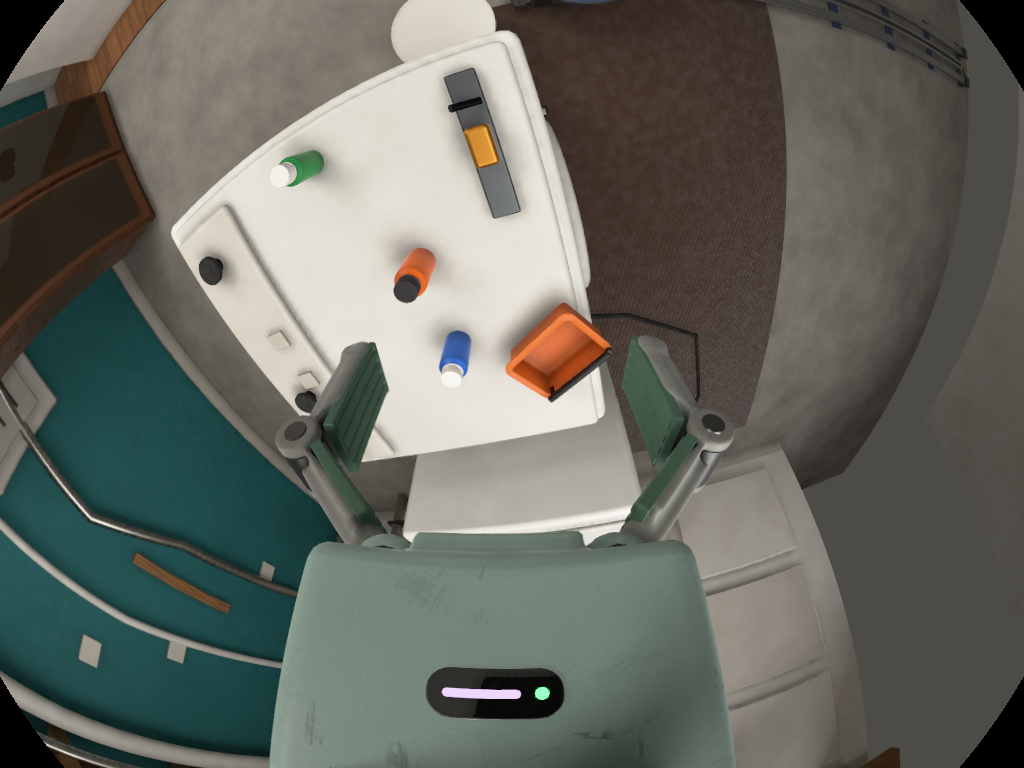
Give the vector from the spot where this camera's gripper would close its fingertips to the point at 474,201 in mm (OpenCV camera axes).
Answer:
(-46, -230, 285)

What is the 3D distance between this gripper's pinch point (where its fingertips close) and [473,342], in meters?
0.453

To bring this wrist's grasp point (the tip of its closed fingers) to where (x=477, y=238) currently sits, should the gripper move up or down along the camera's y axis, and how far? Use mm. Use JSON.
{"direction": "up", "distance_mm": 191}

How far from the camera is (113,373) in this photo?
43.16 inches

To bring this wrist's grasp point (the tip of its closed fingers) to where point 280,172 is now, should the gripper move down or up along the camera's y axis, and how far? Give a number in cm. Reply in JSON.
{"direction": "up", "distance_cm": 23.6}

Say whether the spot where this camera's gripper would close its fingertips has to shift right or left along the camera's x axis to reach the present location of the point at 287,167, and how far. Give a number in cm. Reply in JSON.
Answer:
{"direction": "left", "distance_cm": 25.6}

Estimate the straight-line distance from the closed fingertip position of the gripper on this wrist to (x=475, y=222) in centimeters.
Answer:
37.3

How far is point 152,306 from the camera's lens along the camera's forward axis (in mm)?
1384

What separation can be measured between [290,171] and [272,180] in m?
0.026

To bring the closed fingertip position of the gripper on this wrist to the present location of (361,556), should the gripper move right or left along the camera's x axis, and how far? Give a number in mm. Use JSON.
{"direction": "left", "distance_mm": 22}

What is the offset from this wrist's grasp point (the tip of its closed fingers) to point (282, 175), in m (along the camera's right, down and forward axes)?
(-0.262, -0.233, 0.165)

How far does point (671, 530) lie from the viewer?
211.9 cm

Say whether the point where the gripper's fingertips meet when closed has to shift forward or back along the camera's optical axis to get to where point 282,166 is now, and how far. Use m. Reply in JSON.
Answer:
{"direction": "forward", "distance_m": 0.158}

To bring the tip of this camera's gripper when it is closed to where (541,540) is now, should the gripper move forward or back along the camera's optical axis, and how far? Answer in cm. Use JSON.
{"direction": "back", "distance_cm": 7.6}

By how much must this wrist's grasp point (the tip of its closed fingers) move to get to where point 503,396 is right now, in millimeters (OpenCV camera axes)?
(-13, 32, 530)

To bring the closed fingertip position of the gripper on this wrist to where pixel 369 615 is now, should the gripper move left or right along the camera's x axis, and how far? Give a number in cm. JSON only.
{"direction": "left", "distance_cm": 1.9}

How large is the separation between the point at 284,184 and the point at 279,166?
2.4cm

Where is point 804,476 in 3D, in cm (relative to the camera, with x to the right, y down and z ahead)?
(304.6, 96.3, 273.3)

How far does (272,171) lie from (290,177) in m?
0.026

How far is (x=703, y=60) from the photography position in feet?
2.449
